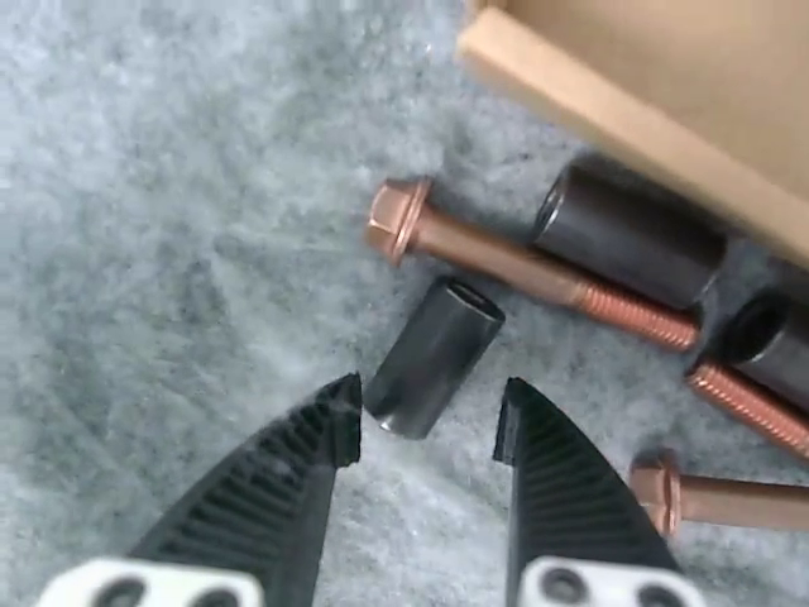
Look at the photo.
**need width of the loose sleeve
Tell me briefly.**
Best guess: 0.7 inches.

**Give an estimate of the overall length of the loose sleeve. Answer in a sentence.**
I'd say 1.5 inches.

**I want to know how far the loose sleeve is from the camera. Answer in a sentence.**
That's 4.9 inches.

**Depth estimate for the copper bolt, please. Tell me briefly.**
4.8 inches, roughly.

